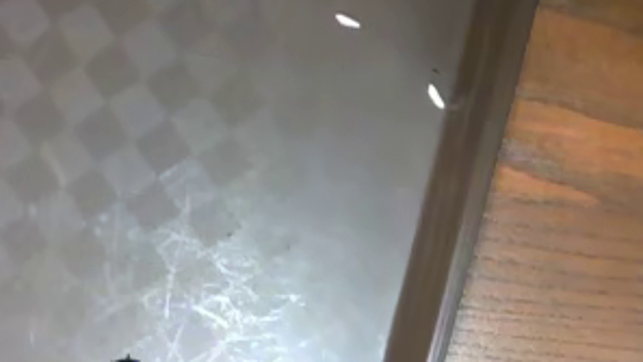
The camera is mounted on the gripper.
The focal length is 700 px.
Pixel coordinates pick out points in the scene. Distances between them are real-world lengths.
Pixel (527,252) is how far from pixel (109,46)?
A straight line from pixel (109,46) to pixel (527,252) would be 12.9 centimetres long.

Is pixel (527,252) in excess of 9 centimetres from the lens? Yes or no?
yes

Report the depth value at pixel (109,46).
The range from the camera to pixel (109,46) is 20.0 centimetres.

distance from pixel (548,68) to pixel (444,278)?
The distance separating pixel (548,68) and pixel (444,278) is roughly 6.5 centimetres.

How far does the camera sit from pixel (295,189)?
The z-distance from the camera to pixel (295,189) is 19.9 centimetres.

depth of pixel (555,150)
The range from the camera to pixel (555,150) is 18.8 centimetres.

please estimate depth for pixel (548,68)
Seen from the camera, pixel (548,68) lies at a depth of 18.4 centimetres.

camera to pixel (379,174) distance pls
The z-distance from the camera to pixel (379,174) is 19.4 centimetres.

